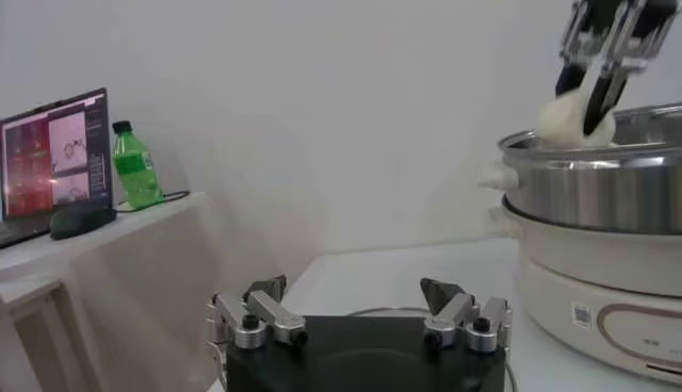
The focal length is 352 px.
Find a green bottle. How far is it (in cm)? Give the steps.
Pixel: (136, 165)
Endpoints: (116, 170), (151, 159)
Size in the image = √((151 - 116)² + (170 - 159)²) = 37 px
Real size ≈ 6.7 cm
Distance = focal length × real size / size in the image = 352 × 6.7 / 37 = 63.7 cm
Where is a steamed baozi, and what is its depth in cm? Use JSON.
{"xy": [565, 120], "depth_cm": 35.1}
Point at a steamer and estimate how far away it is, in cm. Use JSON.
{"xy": [597, 192], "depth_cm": 30.0}
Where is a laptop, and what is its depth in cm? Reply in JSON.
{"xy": [53, 148], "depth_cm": 80.1}
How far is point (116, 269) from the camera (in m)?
1.084
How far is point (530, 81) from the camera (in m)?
0.618
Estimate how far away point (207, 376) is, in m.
1.079
